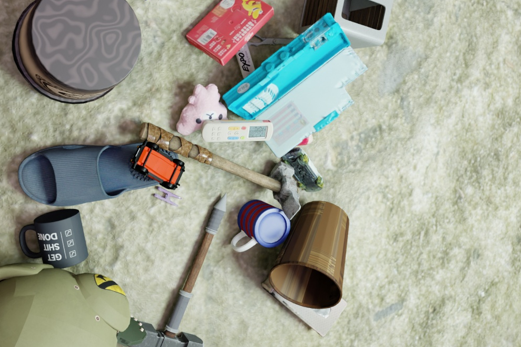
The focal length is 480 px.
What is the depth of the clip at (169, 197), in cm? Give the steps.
Endpoints: (155, 187), (181, 198)
Actual size ≈ 5.1 cm
Size in the image = √((181 − 155)² + (198 − 187)²) = 28 px
Distance from the camera = focal length × actual size ÷ size in the image = 480 × 5.1 ÷ 28 = 87.4 cm
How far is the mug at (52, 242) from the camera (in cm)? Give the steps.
Endpoints: (19, 238), (85, 239)
Actual size ≈ 10.7 cm
Size in the image = √((85 − 19)² + (239 − 238)²) = 66 px
Distance from the camera = focal length × actual size ÷ size in the image = 480 × 10.7 ÷ 66 = 77.8 cm
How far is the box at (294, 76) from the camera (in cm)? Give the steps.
Endpoints: (228, 109), (339, 26)
Actual size ≈ 24.6 cm
Size in the image = √((339 − 228)² + (109 − 26)²) = 139 px
Distance from the camera = focal length × actual size ÷ size in the image = 480 × 24.6 ÷ 139 = 84.9 cm
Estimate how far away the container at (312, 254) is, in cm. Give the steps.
Endpoints: (313, 201), (313, 308)
Actual size ≈ 20.3 cm
Size in the image = 308 − 201 = 107 px
Distance from the camera = focal length × actual size ÷ size in the image = 480 × 20.3 ÷ 107 = 91.1 cm
